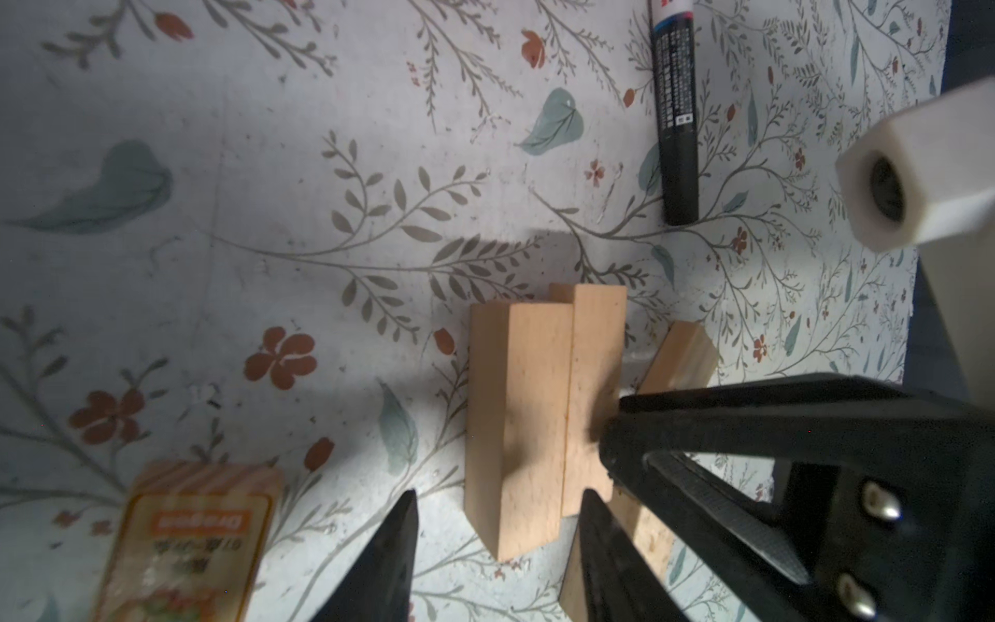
Is the labelled tan block @ 193,538 lost if only the right half of the frame is kept?
Answer: Yes
Reading the scene right to left like a line of text, which comes first, the labelled tan block @ 193,538 or the black marker pen @ 675,123?
Answer: The black marker pen
